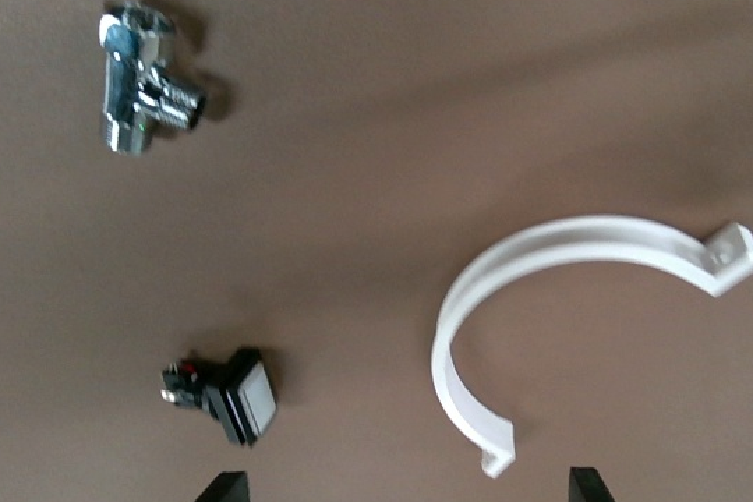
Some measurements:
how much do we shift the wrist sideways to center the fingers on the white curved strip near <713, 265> Right by 13 cm.
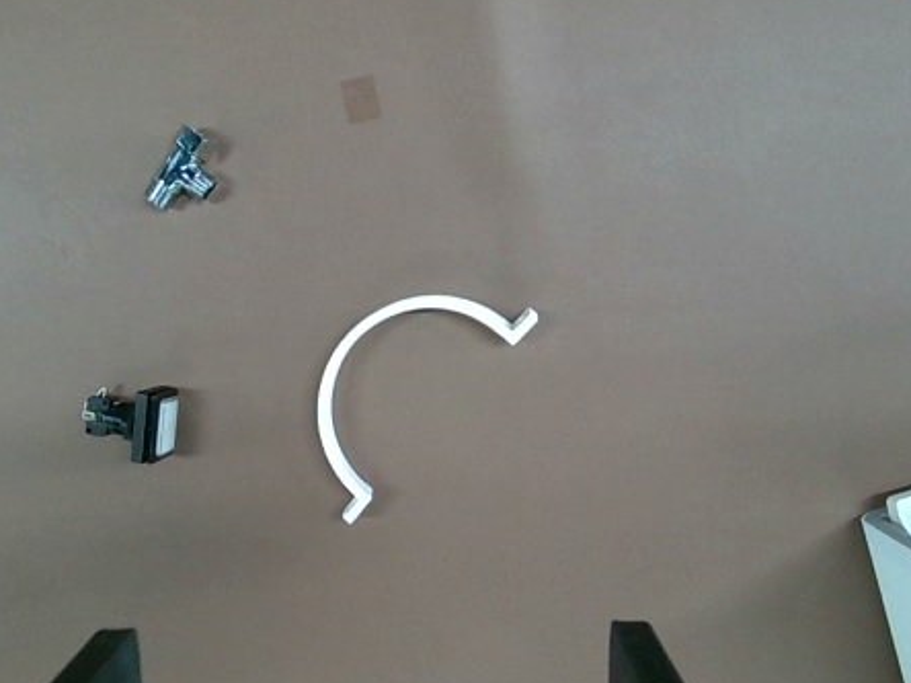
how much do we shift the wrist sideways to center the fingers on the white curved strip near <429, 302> Right by 1 cm.
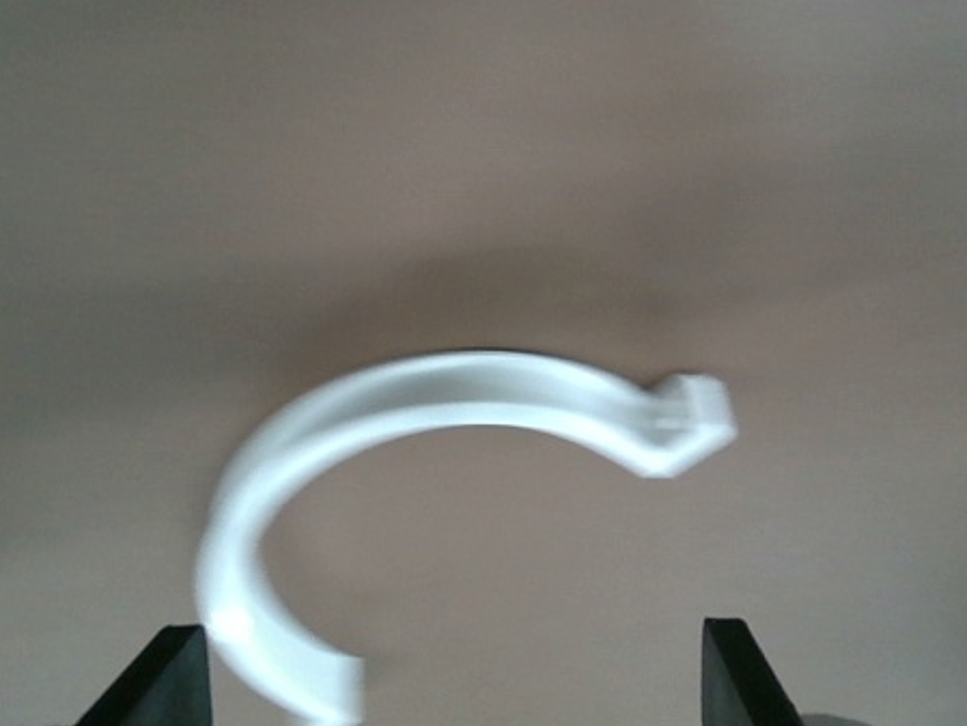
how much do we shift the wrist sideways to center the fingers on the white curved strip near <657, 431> Right by 5 cm.
